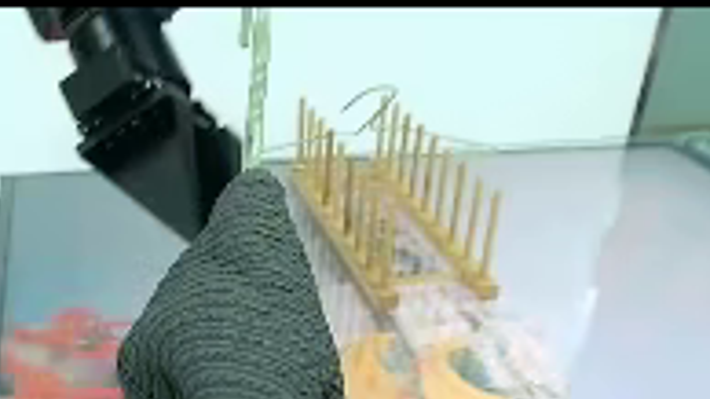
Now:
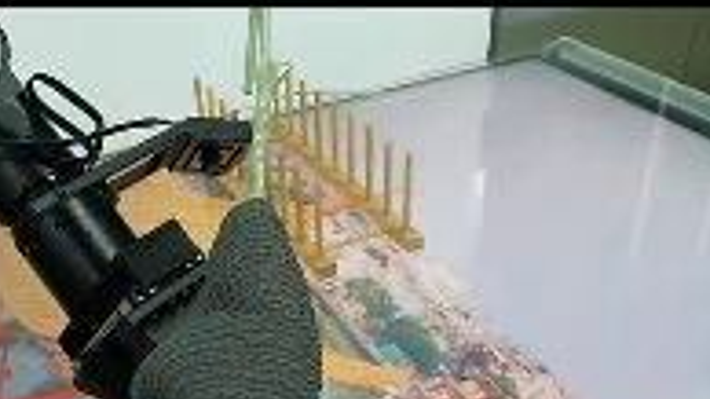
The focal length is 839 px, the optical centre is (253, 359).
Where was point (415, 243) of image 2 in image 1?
[488, 291]
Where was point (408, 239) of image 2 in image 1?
[480, 286]
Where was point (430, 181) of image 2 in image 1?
[517, 236]
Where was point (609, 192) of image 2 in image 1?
out of view
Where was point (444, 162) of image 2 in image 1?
[537, 222]
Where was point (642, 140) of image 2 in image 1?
out of view
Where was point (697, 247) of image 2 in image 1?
out of view
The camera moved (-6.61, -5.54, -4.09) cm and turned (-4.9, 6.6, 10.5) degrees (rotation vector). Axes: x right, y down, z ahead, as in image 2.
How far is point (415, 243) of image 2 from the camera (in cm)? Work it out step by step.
Match in image 1: (488, 291)
Lens distortion: small
Without the rotation = (488, 291) rotated by (4.9, -6.6, -10.5) degrees = (367, 188)
Shift in y = 188 − 243 = -55 px
Pixels from centre = 188 − 359 = -171 px
Depth = (focal length × move down − pixels from centre × move ahead) / shift = (839 × (-5.54) − (-171) × (-4.09)) / (-55) = (-4648.06 − 699.39) / (-55) = -5347.45 / (-55) = 97.2 cm
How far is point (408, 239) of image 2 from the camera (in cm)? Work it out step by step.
Match in image 1: (480, 286)
Lens distortion: small
Without the rotation = (480, 286) rotated by (4.9, -6.6, -10.5) degrees = (358, 185)
Shift in y = 185 − 239 = -54 px
Pixels from centre = 185 − 359 = -174 px
Depth = (focal length × move down − pixels from centre × move ahead) / shift = (839 × (-5.54) − (-174) × (-4.09)) / (-54) = (-4648.06 − 711.66) / (-54) = -5359.72 / (-54) = 99.3 cm
